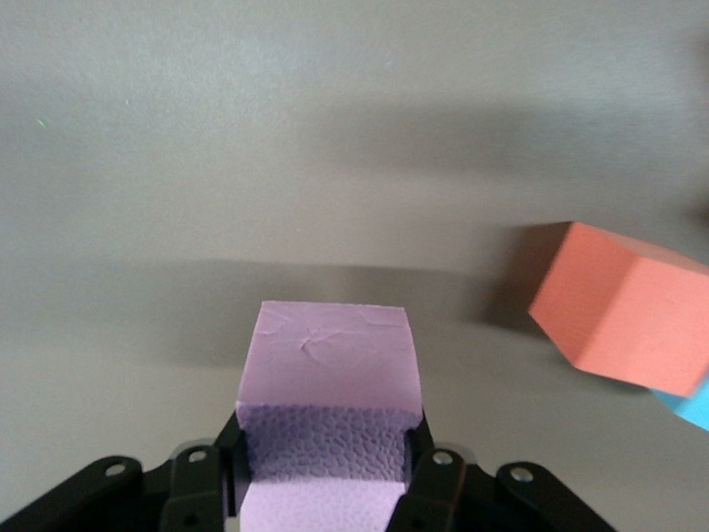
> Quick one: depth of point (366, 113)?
Roughly 220 millimeters.
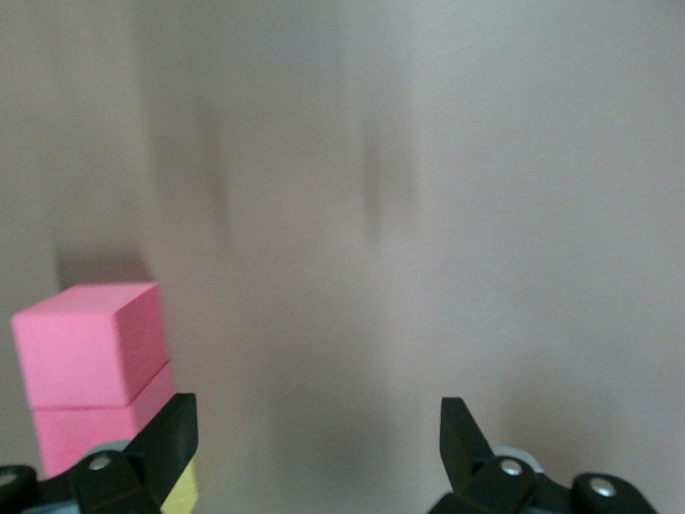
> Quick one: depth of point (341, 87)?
Roughly 246 millimeters.
